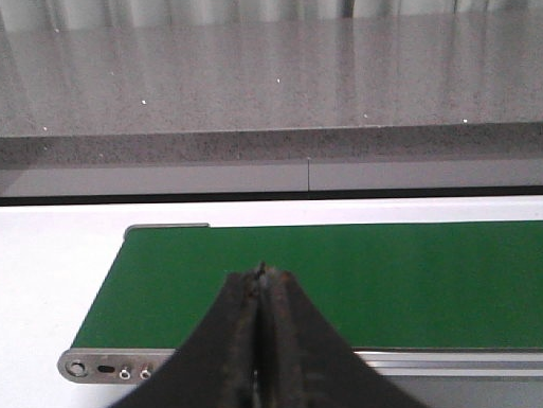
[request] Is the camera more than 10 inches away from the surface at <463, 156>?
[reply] yes
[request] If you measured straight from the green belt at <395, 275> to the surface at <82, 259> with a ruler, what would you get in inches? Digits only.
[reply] 13.2
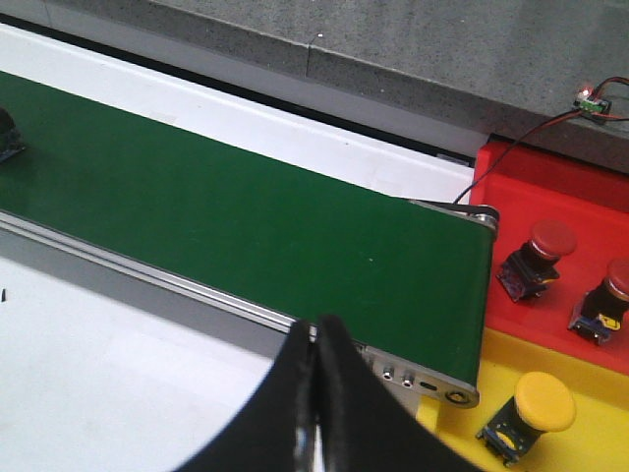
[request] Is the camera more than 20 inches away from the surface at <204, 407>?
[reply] no
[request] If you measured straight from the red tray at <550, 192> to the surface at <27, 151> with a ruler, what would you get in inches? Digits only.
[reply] 21.1
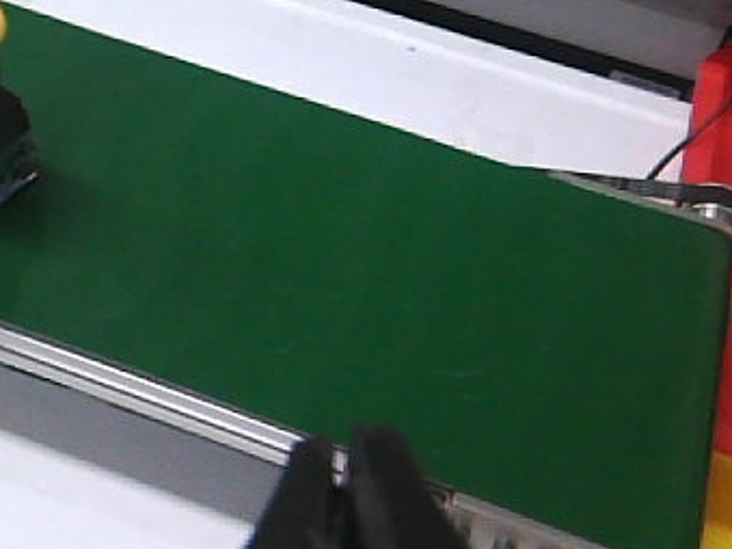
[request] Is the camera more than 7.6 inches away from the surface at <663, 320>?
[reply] yes
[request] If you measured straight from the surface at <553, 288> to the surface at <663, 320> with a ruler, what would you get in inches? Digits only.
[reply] 1.6
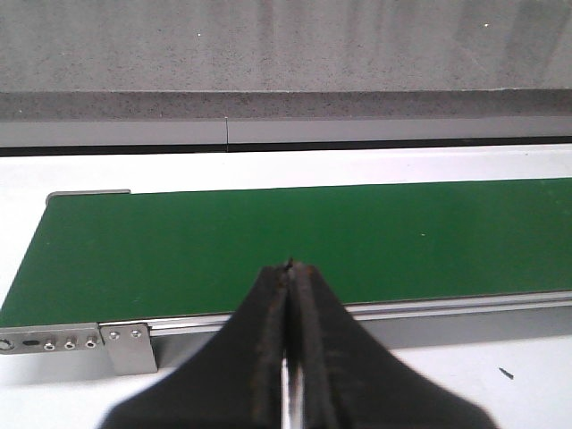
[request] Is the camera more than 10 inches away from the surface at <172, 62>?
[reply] yes
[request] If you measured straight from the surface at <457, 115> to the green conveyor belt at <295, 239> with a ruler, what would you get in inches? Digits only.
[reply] 13.8
